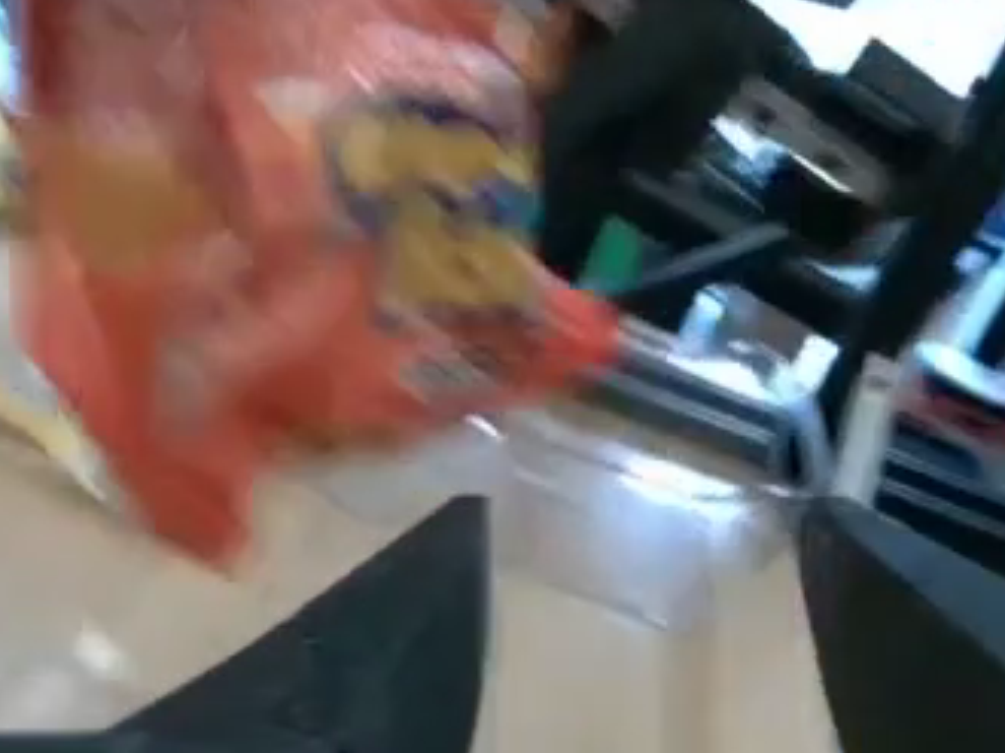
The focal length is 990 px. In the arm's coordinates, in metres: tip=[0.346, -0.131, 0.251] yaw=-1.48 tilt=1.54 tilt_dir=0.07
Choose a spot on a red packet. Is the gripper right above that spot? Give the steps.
Red packet: at (287, 217)
Going straight down, the gripper lands: below the picture
Gap right in the picture ≈ -0.058 m
Gap up in the picture ≈ 0.068 m
Picture right, in the arm's axes = (cos(yaw), sin(yaw)) = (cos(-1.48), sin(-1.48)) = (0.091, -0.996)
Picture up, in the arm's axes = (-sin(yaw), cos(yaw)) = (0.996, 0.091)
Move = gap right × picture right + gap up × picture up = -0.058 × (0.091, -0.996) + 0.068 × (0.996, 0.091) = (0.062, 0.064) m
Target = tip + move = (0.346, -0.131) + (0.062, 0.064) = (0.408, -0.067) m
Length of the move = √(0.062² + 0.064²) = 0.089 m
Lined up (within 0.02 m)? 0.089 ≥ 0.02, so no
